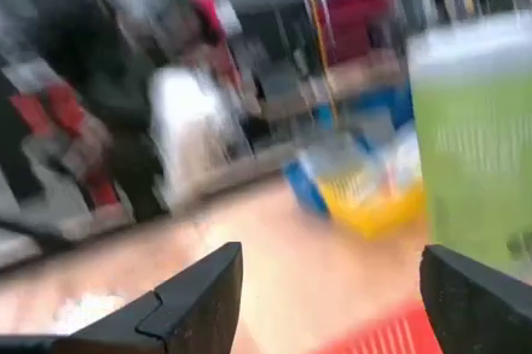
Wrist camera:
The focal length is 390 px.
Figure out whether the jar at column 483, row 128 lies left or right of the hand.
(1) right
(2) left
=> 1
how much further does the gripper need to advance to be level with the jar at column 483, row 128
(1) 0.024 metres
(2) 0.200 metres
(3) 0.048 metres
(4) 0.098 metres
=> 2
